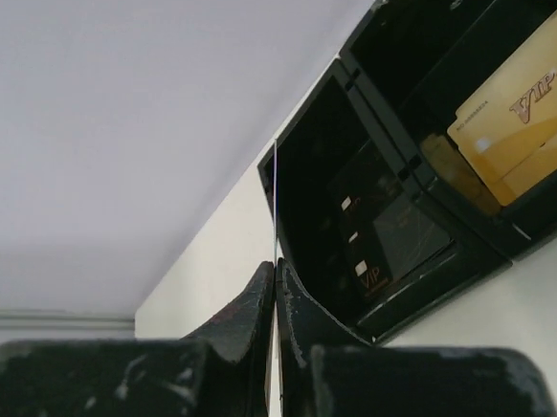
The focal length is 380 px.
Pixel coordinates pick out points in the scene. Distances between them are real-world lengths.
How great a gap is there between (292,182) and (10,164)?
379 millimetres

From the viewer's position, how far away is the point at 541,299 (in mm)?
206

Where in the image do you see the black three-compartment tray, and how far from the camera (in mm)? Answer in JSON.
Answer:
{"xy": [296, 244], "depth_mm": 292}

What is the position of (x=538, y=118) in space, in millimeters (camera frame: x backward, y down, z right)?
(-216, -53, 152)

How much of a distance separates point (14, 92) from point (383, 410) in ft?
1.626

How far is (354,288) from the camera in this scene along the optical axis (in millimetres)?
293

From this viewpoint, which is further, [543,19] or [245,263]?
[245,263]

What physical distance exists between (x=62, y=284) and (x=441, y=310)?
2.322 ft

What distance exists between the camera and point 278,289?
11.1 centimetres

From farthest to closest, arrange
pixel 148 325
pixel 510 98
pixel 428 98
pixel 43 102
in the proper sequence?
pixel 148 325 > pixel 43 102 > pixel 428 98 > pixel 510 98

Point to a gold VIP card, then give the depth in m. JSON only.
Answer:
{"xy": [525, 100], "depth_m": 0.224}

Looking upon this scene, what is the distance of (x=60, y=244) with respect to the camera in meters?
0.622

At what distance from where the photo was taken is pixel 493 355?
33mm

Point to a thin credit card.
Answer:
(275,196)

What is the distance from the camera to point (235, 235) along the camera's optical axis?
52.4 cm

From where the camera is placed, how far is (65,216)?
0.572 metres

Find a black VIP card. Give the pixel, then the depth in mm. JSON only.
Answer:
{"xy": [391, 239], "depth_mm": 287}

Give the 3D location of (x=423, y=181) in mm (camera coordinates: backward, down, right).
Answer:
(-199, -15, 77)

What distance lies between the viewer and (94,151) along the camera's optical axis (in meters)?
0.488

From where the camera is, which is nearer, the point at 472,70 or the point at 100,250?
the point at 472,70

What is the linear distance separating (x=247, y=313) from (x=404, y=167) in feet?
0.493
